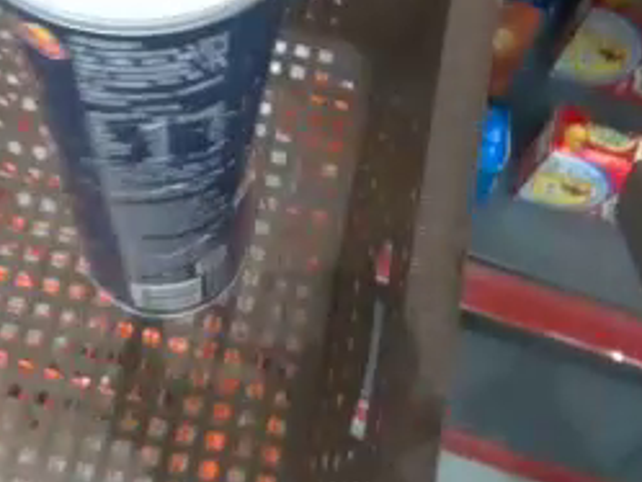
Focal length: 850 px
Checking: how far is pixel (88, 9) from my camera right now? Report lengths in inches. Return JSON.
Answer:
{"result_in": 5.8}
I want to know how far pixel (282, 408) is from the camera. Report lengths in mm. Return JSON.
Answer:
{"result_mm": 334}
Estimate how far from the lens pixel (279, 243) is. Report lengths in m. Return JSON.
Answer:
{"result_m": 0.354}
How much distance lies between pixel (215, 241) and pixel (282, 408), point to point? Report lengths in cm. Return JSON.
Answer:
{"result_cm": 9.2}
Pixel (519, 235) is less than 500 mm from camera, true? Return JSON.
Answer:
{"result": false}
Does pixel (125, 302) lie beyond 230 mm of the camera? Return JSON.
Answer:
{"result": true}
